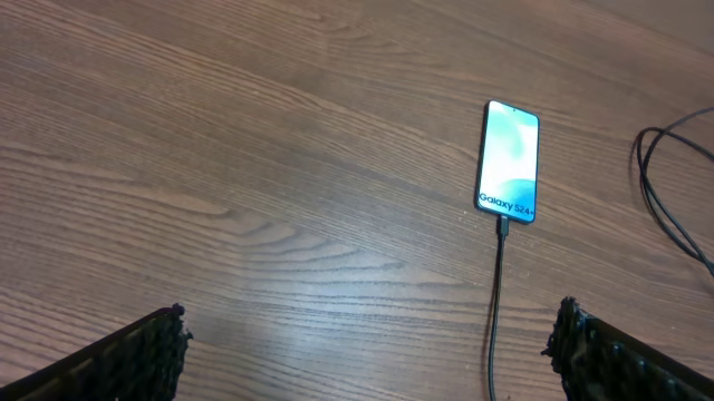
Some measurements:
- What distance along the pointing axis separates the jaws from the phone at column 507, row 191? In cm, please.
- 32.1 cm
- In order to align with the phone at column 507, row 191, should the arm translate left or right?
- right
